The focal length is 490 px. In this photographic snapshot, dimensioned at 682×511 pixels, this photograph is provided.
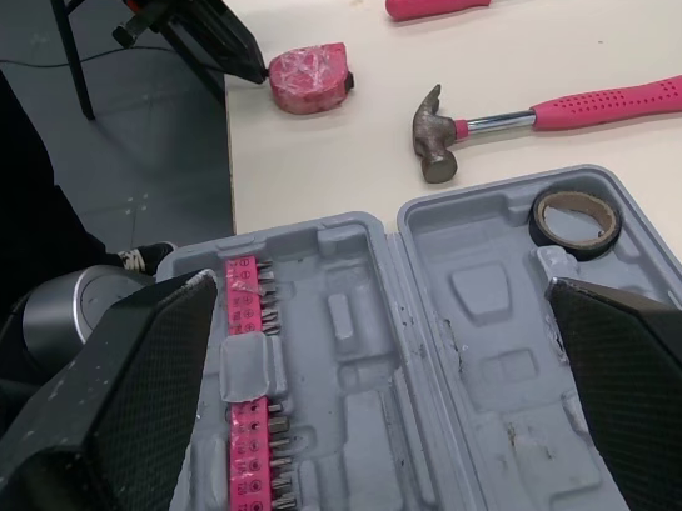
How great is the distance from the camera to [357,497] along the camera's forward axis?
0.184 metres

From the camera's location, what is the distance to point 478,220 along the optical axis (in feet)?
0.864

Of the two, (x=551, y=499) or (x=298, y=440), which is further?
(x=298, y=440)

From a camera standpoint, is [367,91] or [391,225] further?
[367,91]

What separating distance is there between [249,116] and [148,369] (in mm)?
311

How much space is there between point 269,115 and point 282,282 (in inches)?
5.91

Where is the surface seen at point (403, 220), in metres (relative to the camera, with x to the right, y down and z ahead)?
(0.033, -0.018, 0.255)

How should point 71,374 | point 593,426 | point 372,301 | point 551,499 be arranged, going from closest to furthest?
point 71,374, point 593,426, point 551,499, point 372,301

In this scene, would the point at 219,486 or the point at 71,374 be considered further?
the point at 219,486

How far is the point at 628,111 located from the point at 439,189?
0.127 meters

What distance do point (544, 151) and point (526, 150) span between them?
0.011 m

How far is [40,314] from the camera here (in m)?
0.318

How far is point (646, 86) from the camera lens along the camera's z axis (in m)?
0.295

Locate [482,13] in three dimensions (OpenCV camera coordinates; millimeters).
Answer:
(114, -196, 389)

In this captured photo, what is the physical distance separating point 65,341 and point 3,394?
7.0cm

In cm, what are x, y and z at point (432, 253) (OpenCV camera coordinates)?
(4.8, -0.1, 25.5)

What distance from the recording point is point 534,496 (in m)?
0.183

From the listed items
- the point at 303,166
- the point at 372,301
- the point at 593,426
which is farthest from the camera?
the point at 303,166

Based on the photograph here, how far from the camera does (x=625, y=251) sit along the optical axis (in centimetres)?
23.6

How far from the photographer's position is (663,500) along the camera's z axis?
67mm

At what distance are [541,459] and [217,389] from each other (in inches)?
5.58

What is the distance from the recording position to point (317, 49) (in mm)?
360

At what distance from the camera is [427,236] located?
26.1 cm
